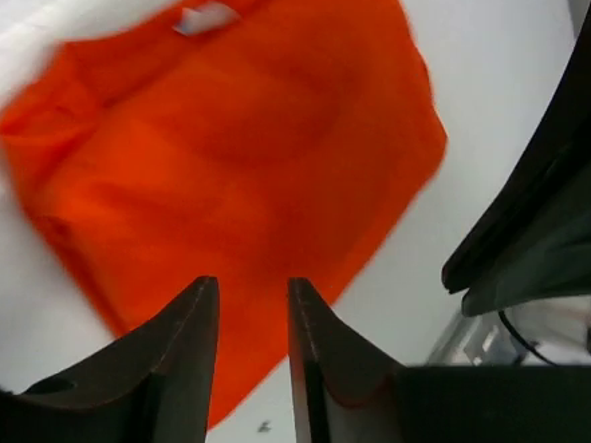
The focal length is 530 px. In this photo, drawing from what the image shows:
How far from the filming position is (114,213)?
224mm

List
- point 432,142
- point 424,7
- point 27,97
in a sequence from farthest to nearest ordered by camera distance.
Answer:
point 424,7, point 432,142, point 27,97

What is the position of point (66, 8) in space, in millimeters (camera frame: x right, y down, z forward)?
(-102, -95, 228)

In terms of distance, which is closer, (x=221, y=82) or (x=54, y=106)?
(x=54, y=106)

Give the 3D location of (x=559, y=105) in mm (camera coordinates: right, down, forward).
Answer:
(89, -39, 181)

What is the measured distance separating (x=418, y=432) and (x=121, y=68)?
0.238 m

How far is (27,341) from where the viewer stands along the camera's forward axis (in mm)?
232

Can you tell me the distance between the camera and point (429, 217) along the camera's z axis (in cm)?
43.9

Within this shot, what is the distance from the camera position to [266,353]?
0.284 meters

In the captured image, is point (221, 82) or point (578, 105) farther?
point (221, 82)

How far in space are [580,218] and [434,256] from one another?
286 millimetres

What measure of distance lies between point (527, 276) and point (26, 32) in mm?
222

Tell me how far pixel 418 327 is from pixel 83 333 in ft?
0.954

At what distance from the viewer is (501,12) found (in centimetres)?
48.1

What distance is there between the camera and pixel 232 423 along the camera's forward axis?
0.322 m

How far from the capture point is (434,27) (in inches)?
16.32

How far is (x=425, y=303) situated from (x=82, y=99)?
1.081 feet

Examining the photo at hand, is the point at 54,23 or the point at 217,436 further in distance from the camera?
the point at 217,436

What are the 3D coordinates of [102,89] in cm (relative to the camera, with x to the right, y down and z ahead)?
(-8.6, -5.9, 23.0)

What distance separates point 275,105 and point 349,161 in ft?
0.198

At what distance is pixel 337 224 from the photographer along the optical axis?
0.306 metres

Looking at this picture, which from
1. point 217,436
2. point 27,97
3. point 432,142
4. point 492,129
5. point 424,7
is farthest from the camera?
point 492,129

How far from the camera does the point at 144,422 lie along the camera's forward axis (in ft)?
0.225
